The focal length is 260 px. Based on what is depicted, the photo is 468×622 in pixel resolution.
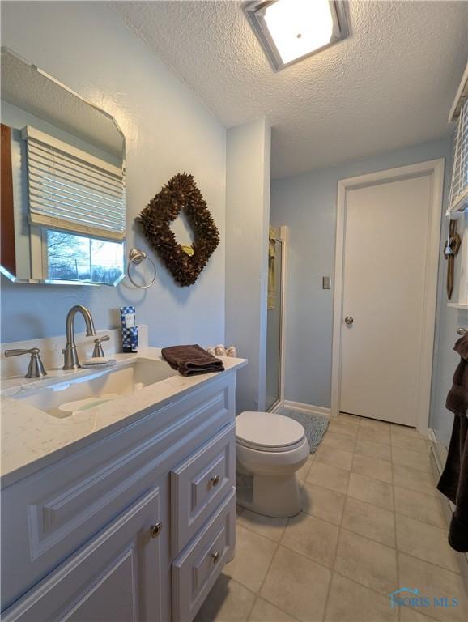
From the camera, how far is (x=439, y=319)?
2014 mm

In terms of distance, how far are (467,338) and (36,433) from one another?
57.1 inches

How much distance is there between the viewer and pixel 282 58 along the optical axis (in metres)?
1.26

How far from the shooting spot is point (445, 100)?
5.06ft

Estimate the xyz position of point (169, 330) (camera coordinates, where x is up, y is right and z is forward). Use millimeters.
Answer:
(-112, -364, 1452)

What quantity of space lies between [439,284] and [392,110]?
128 centimetres

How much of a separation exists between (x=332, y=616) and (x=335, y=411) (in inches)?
63.1

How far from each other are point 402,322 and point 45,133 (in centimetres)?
257

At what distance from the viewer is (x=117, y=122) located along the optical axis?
1.12 metres

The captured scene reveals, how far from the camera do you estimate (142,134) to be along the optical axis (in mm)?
1239

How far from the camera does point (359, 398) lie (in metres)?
2.40

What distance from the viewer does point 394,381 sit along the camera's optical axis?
7.42 ft

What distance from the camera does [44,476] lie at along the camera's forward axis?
1.47 feet

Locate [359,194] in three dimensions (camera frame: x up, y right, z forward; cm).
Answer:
(104, 112, 229)

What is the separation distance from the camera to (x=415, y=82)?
1.40 meters

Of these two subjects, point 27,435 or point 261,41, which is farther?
point 261,41

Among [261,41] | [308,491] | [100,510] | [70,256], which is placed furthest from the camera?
[308,491]

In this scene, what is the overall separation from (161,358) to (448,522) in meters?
1.66

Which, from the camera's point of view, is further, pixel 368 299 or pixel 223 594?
pixel 368 299

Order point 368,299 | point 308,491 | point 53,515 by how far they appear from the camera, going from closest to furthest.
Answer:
point 53,515, point 308,491, point 368,299

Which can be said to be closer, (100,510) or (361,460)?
(100,510)

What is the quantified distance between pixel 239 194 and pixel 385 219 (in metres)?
1.34

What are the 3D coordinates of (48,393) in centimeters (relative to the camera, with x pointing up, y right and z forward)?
(-26, -59, 81)
